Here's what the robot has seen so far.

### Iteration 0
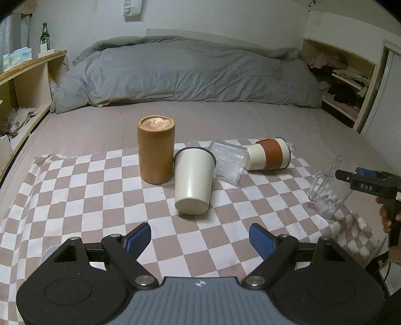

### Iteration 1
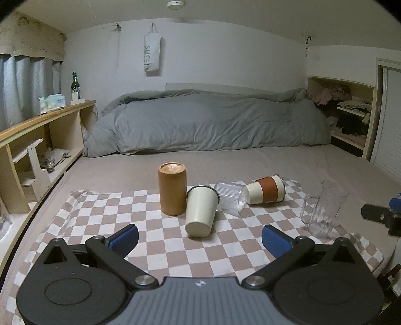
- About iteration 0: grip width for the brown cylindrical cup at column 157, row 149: 6.6 cm.

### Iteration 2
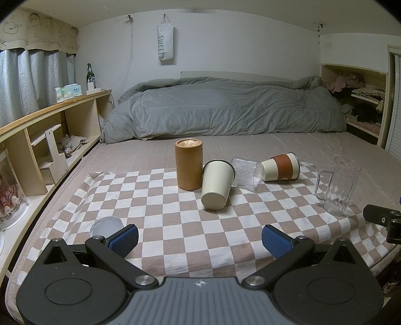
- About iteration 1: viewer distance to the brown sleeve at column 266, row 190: 48.3 cm.
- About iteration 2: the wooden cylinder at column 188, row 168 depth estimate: 45.4 cm.
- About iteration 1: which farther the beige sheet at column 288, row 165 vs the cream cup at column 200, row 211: The beige sheet.
